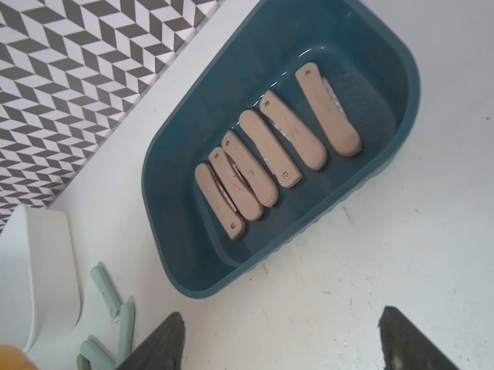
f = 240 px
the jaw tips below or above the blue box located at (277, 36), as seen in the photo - below
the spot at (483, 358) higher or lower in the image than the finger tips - lower
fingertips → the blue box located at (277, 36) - 23.2 cm
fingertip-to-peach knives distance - 17.5 cm
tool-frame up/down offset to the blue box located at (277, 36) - up: 10.2 cm
